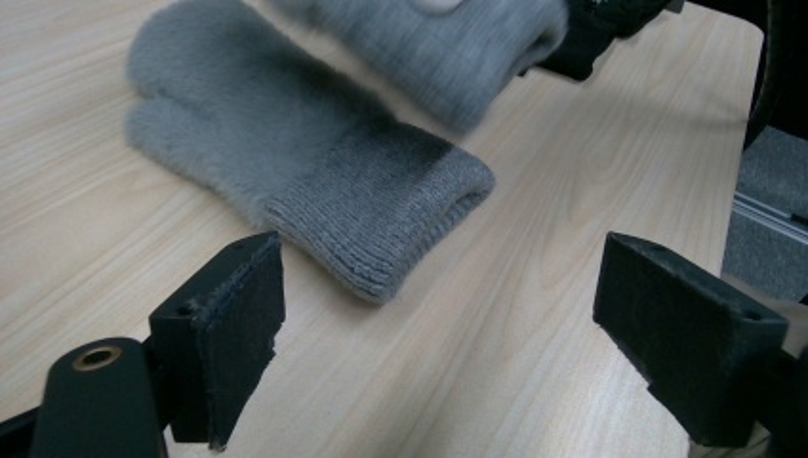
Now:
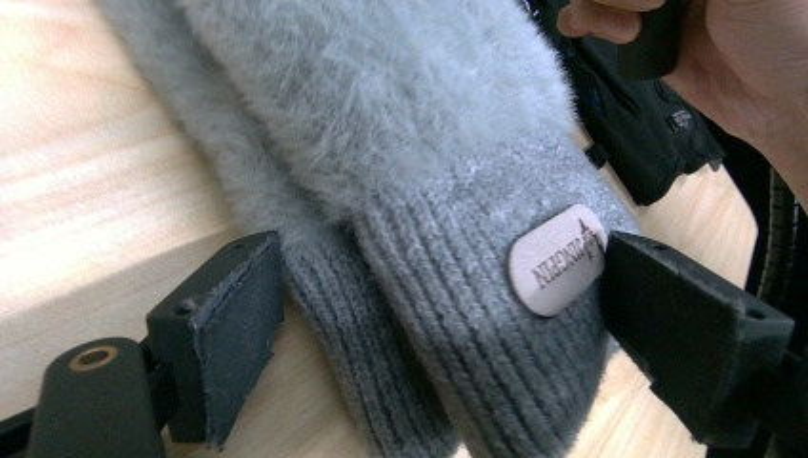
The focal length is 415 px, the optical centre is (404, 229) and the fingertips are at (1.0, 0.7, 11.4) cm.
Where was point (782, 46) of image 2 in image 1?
out of view
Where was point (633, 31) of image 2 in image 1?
out of view
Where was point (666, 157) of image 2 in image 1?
[588, 32]
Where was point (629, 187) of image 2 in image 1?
[561, 71]
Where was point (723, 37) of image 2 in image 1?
out of view
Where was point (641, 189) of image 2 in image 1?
[570, 69]
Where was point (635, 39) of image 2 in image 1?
out of view
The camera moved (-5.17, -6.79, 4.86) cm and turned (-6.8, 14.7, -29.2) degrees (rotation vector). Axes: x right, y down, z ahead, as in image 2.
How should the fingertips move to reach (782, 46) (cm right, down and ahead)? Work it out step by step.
In image 1: out of view, so can't triangulate
Estimated depth ≈ 15.1 cm
Right of the camera ≈ 13.9 cm
Down from the camera ≈ -6.7 cm
Offset = (right, down, depth) - fingertips = (13.9, -6.7, 15.1) - (1.0, 0.7, 11.4) = (12.9, -7.4, 3.7) cm
Between the fingers? no
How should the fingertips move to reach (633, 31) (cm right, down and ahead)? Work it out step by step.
In image 1: out of view, so can't triangulate
Estimated depth ≈ 18.4 cm
Right of the camera ≈ 10.3 cm
Down from the camera ≈ -8.9 cm
Offset = (right, down, depth) - fingertips = (10.3, -8.9, 18.4) - (1.0, 0.7, 11.4) = (9.3, -9.6, 7.0) cm
Between the fingers? no
